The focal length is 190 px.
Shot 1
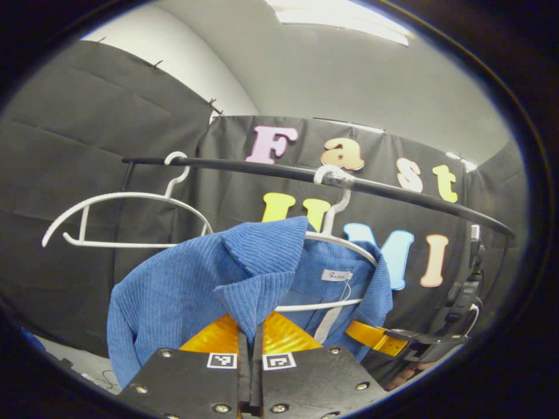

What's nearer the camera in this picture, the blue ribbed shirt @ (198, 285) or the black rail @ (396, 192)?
the blue ribbed shirt
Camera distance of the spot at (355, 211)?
85.3 centimetres
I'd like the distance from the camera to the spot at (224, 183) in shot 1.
102.1 centimetres
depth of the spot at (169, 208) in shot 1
94.3 centimetres
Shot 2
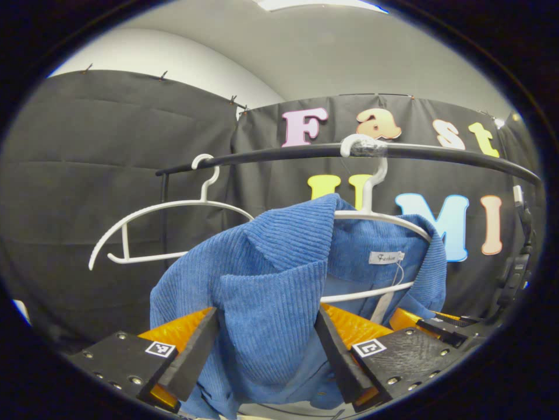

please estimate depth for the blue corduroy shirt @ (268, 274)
13.7 centimetres
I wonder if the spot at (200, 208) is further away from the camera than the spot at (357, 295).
yes
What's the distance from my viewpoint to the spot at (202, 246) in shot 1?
14.6 centimetres
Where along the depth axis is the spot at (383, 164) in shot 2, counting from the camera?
18.1 centimetres
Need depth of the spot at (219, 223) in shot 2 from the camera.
107.2 centimetres
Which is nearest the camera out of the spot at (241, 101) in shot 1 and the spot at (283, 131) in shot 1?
the spot at (283, 131) in shot 1
